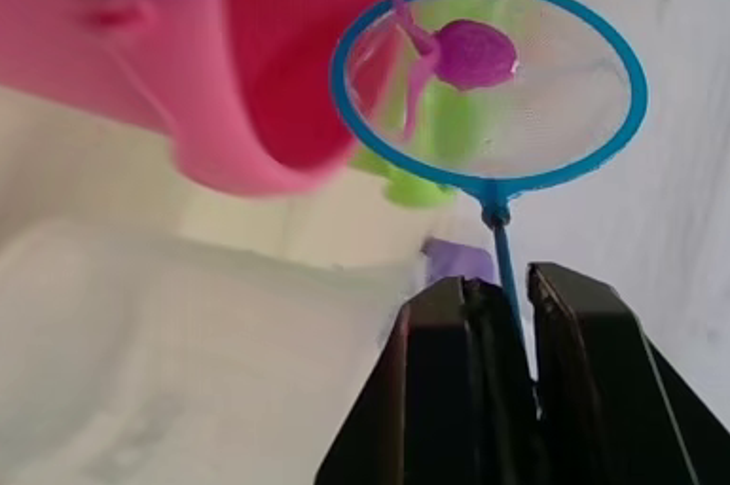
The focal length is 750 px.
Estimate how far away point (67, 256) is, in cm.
23.2
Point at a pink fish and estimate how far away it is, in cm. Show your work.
Location: (469, 52)
Opposite edges: (412, 66), (516, 58)
Size in the image = √((516 - 412)² + (66 - 58)²) = 104 px
Real size ≈ 2.7 cm
Distance = focal length · real size / size in the image = 750 · 2.7 / 104 = 19.5 cm
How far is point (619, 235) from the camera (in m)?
0.77
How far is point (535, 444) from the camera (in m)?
0.07
